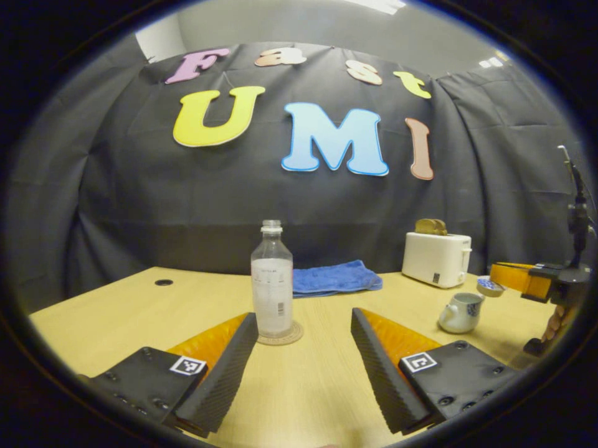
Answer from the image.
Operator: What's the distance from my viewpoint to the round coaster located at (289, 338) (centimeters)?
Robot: 28 cm
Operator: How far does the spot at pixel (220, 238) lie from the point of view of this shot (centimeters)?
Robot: 61 cm
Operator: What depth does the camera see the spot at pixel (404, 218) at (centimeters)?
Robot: 66 cm
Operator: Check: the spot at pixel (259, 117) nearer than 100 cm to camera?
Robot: Yes
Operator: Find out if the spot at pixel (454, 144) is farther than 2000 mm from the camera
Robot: No
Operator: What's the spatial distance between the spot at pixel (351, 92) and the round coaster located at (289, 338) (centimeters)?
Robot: 93 cm
